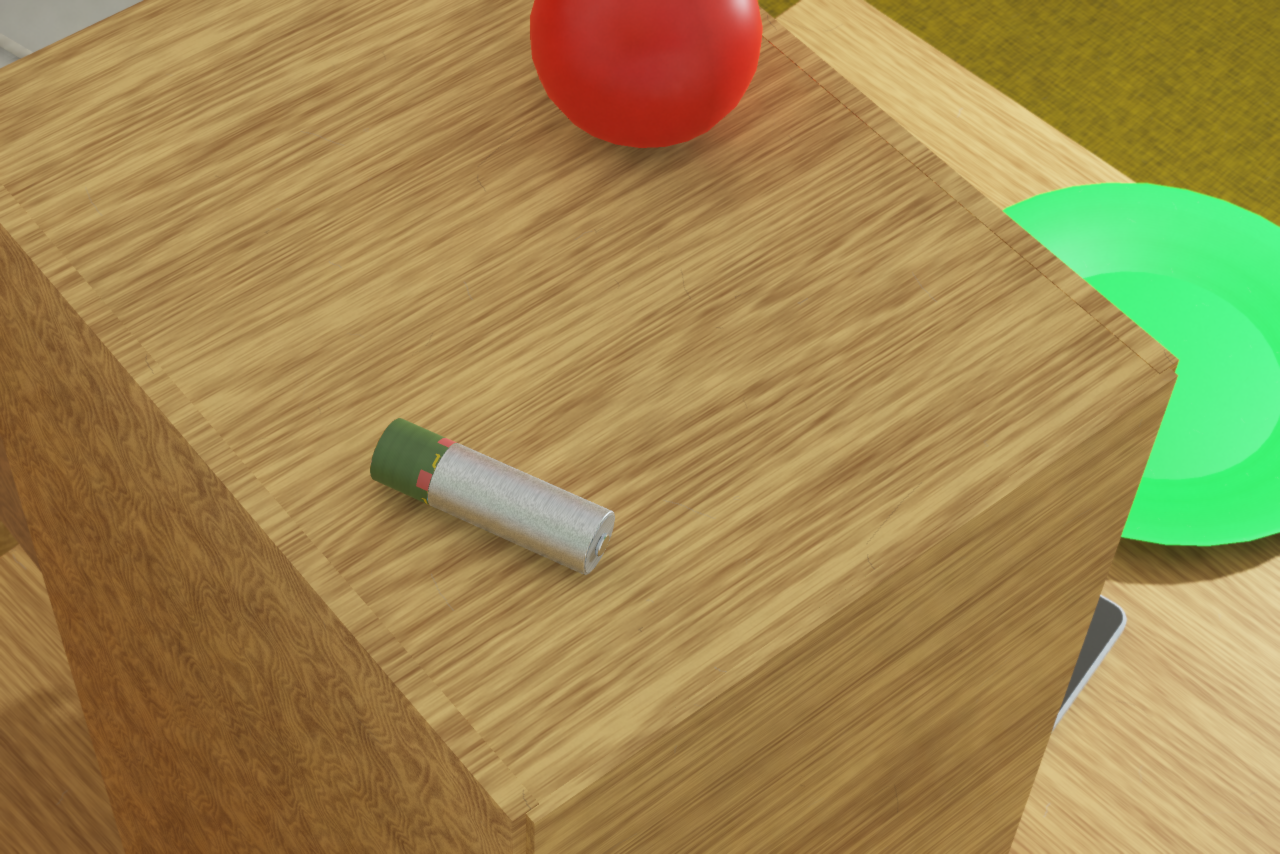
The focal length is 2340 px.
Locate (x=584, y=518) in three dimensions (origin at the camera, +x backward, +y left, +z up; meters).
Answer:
(-0.608, 0.014, -0.024)

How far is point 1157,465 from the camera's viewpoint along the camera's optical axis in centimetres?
125.7

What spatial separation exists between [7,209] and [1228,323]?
2.681ft

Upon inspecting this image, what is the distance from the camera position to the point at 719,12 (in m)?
0.673

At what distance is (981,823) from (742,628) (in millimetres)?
273

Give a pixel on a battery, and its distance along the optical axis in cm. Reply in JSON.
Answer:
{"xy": [492, 495], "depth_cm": 61.3}

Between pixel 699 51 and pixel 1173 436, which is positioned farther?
pixel 1173 436

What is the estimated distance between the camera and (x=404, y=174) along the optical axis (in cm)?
70.4

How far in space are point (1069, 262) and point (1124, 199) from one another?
54mm

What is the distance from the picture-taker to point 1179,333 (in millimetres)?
1314

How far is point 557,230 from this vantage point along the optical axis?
2.273ft

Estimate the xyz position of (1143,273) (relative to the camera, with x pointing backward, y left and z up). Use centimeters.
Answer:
(-134.0, -28.9, 8.8)

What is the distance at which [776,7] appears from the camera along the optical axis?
7.989 ft

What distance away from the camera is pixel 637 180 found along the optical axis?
2.318ft

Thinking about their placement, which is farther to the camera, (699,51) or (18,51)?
(18,51)

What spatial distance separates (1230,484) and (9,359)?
0.711 m

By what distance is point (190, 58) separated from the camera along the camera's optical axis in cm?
73.1

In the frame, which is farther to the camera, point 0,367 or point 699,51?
point 0,367
